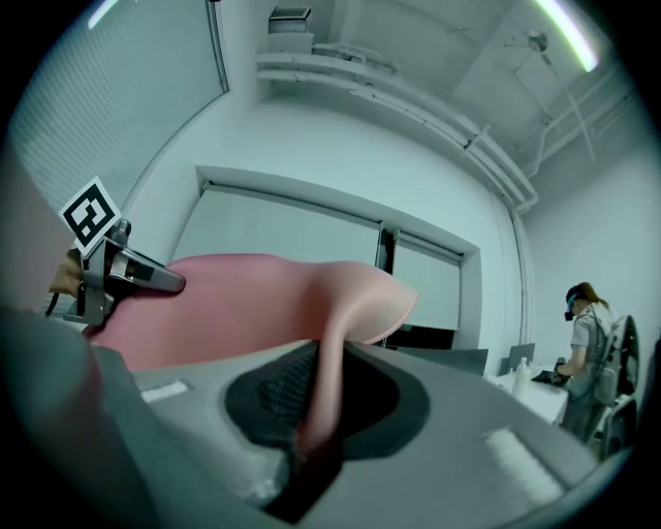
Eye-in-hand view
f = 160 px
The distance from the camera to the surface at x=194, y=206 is 0.88 metres.
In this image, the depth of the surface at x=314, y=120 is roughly 1.03 metres.
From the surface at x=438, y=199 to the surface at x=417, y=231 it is 0.33 metres.
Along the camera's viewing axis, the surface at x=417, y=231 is 1.03 metres out.
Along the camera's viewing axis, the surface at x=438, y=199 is 1.02 metres out.
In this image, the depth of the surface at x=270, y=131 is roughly 0.91 metres.
